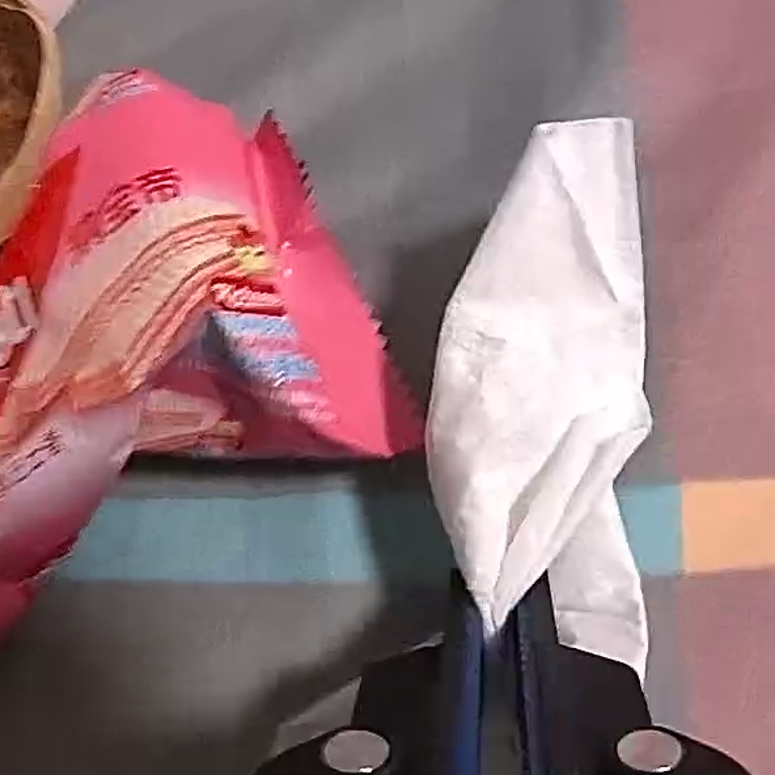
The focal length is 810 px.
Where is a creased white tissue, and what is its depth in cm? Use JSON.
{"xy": [554, 365], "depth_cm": 11.8}
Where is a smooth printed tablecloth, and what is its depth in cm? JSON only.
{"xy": [770, 75], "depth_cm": 16.2}
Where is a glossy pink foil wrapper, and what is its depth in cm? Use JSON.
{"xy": [114, 351], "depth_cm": 10.7}
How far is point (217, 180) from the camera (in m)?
0.120
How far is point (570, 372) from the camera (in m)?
0.118
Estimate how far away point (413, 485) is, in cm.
13.6
